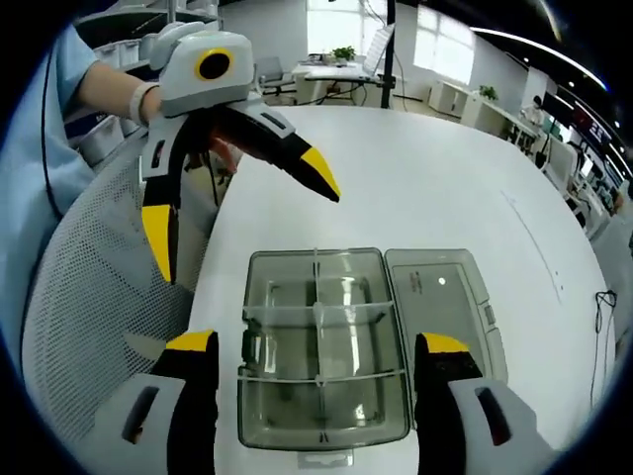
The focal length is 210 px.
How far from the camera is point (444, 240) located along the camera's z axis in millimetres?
243

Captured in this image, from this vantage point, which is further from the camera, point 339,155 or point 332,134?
point 332,134

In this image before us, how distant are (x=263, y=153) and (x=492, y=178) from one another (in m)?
0.52

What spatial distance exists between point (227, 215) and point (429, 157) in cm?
41.3

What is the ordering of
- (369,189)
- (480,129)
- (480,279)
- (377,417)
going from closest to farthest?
1. (377,417)
2. (480,279)
3. (369,189)
4. (480,129)

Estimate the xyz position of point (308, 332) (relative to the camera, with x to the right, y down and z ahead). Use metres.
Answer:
(-0.008, 0.082, 0.179)

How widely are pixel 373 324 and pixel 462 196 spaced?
290mm

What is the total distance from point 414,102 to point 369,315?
499.5cm

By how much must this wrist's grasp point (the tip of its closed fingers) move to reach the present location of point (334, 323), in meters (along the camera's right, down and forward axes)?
(0.012, 0.012, 0.055)

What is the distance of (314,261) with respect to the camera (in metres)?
0.19

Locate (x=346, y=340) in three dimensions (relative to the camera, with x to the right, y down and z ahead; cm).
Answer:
(2.6, 8.9, 17.3)

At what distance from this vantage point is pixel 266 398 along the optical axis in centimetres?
13.9

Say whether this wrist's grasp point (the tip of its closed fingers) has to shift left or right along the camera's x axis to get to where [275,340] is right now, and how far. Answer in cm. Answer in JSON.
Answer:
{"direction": "left", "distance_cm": 4.2}

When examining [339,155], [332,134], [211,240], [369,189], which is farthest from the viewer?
[332,134]

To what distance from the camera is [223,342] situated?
0.17 metres

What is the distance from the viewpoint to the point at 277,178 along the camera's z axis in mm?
325

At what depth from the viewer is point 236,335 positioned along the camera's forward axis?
0.17 meters

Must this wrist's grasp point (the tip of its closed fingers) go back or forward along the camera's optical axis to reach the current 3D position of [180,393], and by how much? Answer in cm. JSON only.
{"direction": "back", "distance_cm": 7.4}

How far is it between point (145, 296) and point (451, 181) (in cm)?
51.9

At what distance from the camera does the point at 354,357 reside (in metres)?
0.16

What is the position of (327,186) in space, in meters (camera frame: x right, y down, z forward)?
(0.008, -0.043, 0.159)

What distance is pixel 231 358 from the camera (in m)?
0.16

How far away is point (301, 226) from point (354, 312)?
13.8 cm

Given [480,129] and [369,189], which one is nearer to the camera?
[369,189]

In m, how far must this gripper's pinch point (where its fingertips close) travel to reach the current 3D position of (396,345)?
0.06

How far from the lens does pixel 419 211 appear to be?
27.7 cm

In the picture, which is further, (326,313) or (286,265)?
(286,265)
